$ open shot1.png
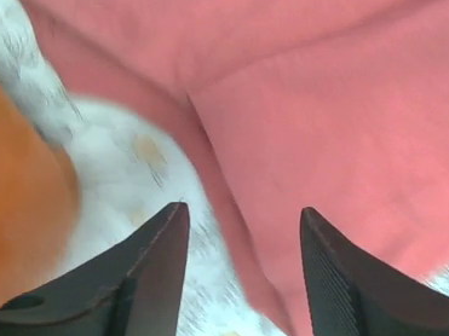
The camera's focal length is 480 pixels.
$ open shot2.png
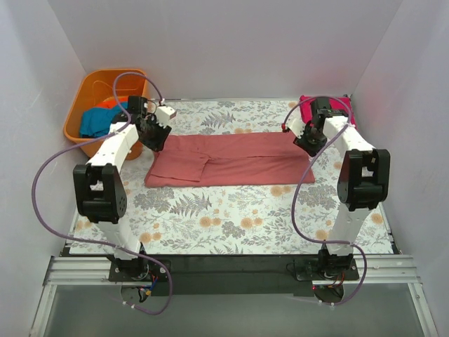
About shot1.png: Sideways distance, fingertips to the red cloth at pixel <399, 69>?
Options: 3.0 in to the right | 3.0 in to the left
3.0 in to the right
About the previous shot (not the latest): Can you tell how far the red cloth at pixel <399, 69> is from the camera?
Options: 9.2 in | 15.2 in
9.2 in
